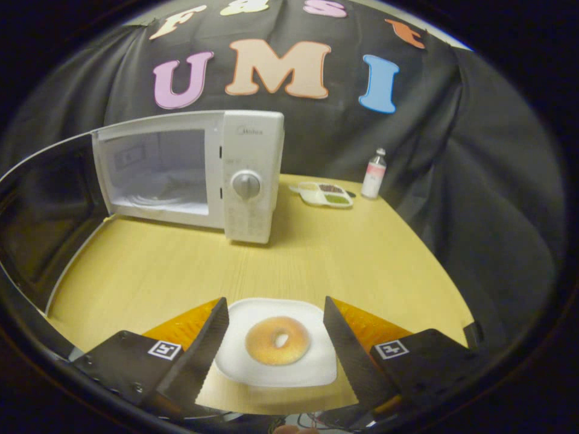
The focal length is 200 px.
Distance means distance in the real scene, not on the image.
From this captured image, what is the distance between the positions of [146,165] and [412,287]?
26.85 inches

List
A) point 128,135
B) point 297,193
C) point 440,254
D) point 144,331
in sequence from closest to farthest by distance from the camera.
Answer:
point 144,331 < point 128,135 < point 297,193 < point 440,254

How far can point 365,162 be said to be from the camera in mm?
712

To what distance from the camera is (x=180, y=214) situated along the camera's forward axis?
0.356 meters

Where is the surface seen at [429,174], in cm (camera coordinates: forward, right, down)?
(73.1, 68.5, -23.6)

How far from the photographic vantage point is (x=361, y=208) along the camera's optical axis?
0.567m

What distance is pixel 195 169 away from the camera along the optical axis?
1.395 feet

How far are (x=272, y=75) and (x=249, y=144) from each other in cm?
50.2

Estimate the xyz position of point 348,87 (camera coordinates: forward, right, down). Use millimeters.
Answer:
(521, 225, -530)

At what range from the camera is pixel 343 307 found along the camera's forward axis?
121 mm

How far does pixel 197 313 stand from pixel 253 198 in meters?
0.227

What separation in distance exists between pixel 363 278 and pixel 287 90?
26.43 inches

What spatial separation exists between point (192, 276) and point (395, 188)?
86.8 centimetres

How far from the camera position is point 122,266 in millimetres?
248

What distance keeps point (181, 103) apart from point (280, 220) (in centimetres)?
64.0

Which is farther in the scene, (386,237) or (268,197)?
(386,237)

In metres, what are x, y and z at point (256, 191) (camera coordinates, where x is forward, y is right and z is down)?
(0.294, -0.052, -0.044)

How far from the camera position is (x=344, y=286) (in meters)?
0.296

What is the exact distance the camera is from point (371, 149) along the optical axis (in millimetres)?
678

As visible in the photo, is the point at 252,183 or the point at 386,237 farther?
the point at 386,237

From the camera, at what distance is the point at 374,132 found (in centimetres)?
63.4

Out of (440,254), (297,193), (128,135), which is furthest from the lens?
(440,254)

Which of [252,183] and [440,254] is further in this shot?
[440,254]
